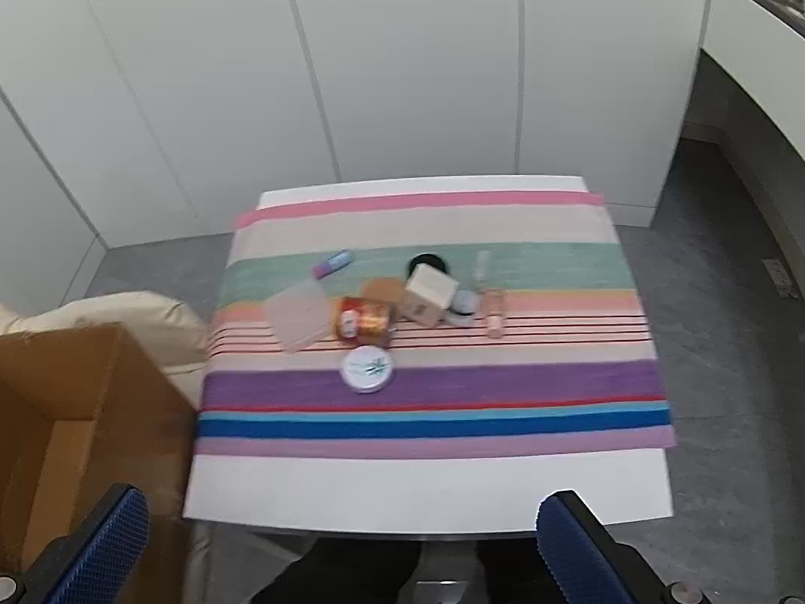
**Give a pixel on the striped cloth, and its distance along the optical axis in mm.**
x=490, y=402, 499 mm

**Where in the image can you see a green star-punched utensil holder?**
I'd need a view that shows the green star-punched utensil holder, and this one doesn't.

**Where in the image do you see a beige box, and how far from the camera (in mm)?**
x=429, y=294, 523 mm

